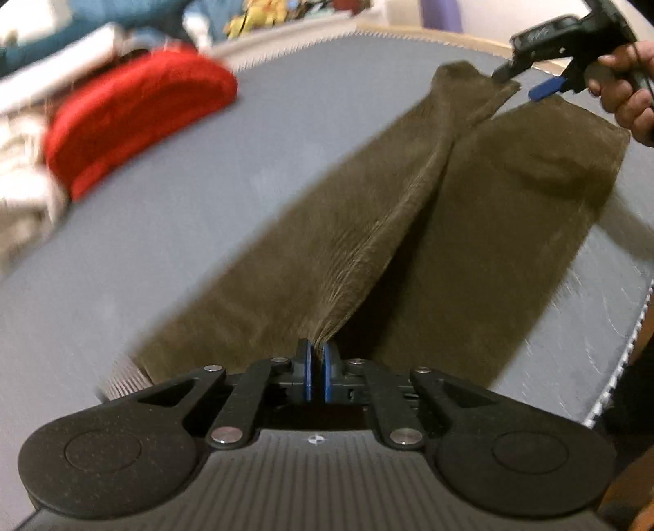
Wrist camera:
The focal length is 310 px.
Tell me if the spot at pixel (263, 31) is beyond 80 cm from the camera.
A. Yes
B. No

A. Yes

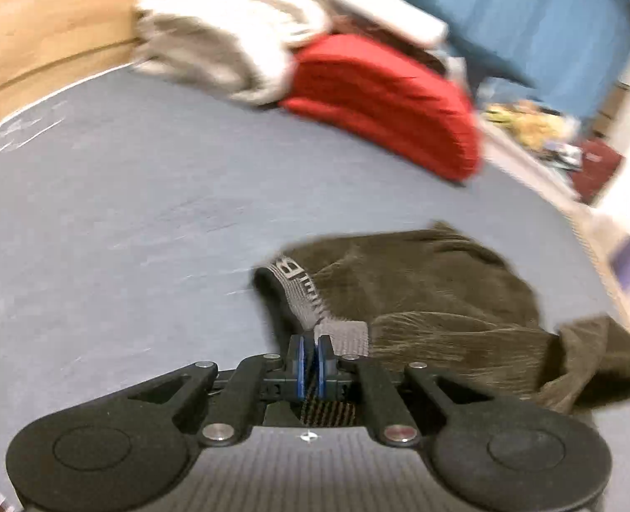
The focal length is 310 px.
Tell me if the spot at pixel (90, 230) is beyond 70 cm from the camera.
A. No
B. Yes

A. No

